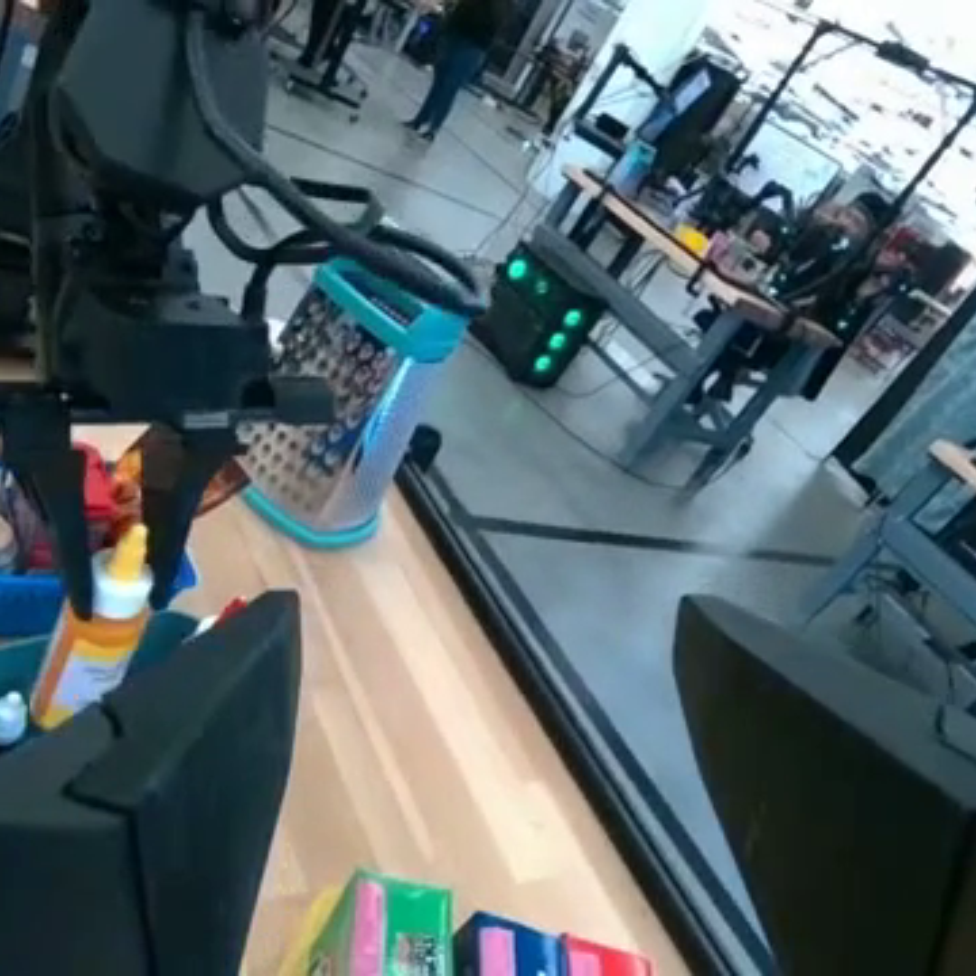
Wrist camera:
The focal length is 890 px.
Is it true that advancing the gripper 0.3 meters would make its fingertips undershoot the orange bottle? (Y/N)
N
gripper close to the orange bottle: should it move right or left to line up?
left
